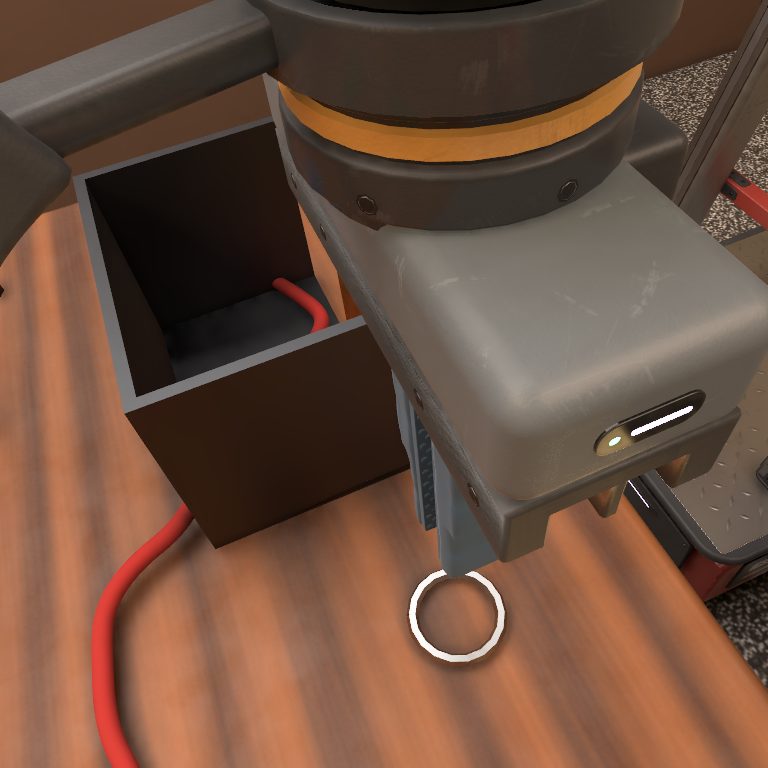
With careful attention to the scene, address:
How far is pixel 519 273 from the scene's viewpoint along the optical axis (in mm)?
105

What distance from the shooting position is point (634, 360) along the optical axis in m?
0.09

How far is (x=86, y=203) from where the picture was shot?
0.37 meters

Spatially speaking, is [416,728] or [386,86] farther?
[416,728]

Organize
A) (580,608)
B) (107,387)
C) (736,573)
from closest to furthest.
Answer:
1. (580,608)
2. (107,387)
3. (736,573)

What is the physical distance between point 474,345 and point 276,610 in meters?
0.29

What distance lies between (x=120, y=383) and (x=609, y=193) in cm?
23.0

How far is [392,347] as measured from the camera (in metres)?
0.15

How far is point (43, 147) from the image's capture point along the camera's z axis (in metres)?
0.09

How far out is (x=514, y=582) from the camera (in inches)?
13.92

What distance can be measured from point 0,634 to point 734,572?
95.0cm

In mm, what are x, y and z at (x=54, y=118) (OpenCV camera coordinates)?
(-42, -34, 87)

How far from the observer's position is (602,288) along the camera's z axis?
10.2 cm

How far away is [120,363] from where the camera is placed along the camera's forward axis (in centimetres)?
29.5

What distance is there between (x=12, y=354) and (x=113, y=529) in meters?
0.18

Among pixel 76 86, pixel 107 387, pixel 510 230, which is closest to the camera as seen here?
pixel 76 86

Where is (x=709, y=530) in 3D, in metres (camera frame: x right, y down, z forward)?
(0.461, 0.207, 0.975)

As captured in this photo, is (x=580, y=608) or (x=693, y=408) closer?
(x=693, y=408)

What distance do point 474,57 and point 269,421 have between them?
9.77 inches

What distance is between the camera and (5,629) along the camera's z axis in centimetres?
36.3

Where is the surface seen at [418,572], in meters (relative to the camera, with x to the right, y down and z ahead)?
(0.018, 0.099, 0.361)

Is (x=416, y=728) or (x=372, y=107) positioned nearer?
(x=372, y=107)

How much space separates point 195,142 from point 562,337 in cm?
35.2
